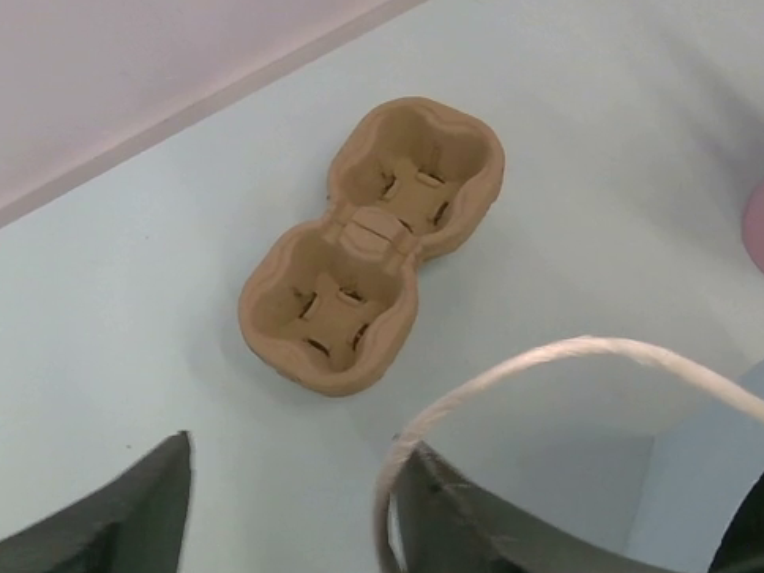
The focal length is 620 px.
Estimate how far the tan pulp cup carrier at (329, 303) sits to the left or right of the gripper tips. 25 mm to the right
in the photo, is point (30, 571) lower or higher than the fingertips lower
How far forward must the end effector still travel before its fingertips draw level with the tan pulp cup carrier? 232 mm
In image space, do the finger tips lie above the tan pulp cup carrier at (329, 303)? no
